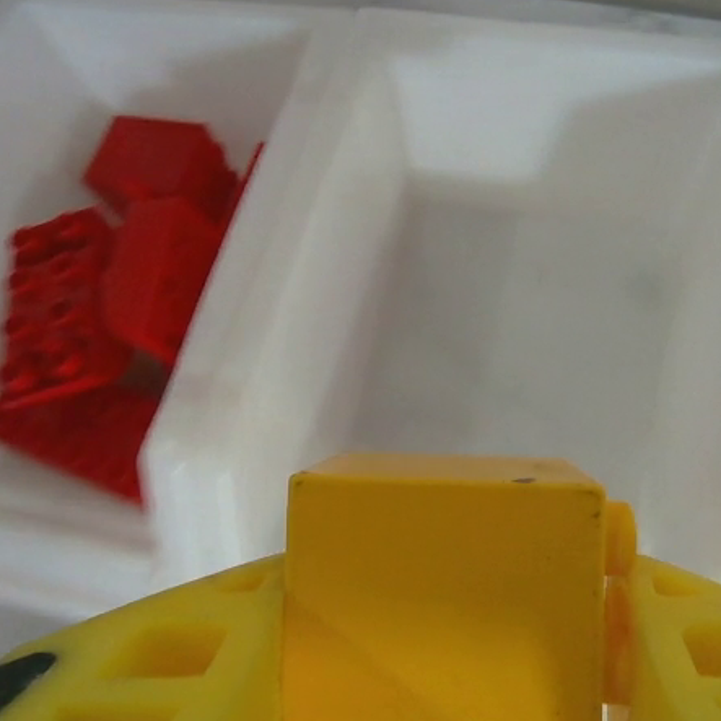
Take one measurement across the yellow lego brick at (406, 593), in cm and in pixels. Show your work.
Real span ≈ 3.9 cm
Edges: (287, 593), (603, 593)
Span in pixels = 603 - 287 = 316 px
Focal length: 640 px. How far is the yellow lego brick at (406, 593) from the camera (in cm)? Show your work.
Distance = focal length * real span / span in pixels = 640 * 3.9 / 316 = 7.9 cm
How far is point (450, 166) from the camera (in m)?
0.228
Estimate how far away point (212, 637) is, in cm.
6.9
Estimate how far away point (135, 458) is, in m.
0.196
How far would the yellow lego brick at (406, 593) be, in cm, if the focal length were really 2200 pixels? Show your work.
Distance = focal length * real span / span in pixels = 2200 * 3.9 / 316 = 27.2 cm
